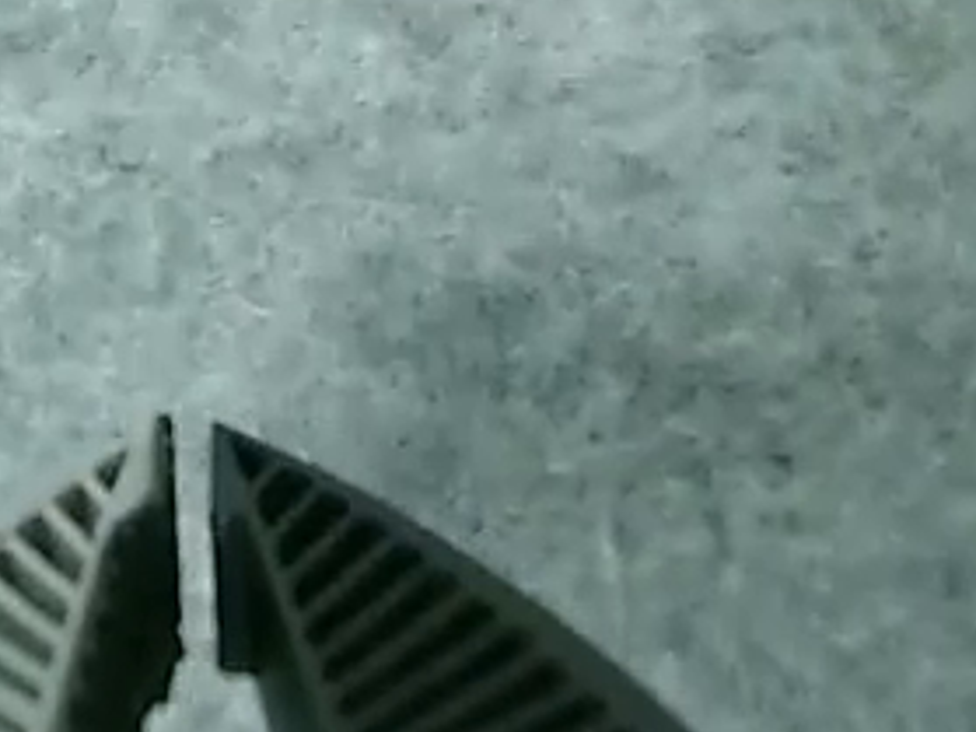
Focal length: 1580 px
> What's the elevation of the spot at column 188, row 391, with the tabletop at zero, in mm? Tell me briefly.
Measured up from the tabletop, the spot at column 188, row 391 is at 0 millimetres.
